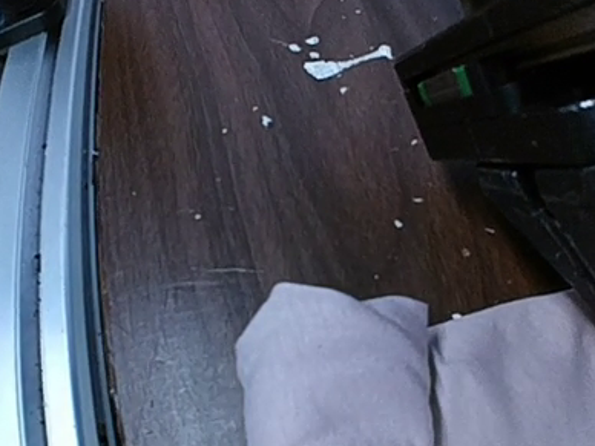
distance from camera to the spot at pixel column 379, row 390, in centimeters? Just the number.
9.8
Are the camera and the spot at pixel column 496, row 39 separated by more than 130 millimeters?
nope
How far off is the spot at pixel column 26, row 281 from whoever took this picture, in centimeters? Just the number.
15.0
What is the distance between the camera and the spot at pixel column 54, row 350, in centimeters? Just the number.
13.5
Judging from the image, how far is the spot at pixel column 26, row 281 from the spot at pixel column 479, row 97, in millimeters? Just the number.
140
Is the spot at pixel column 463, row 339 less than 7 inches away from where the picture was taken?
yep
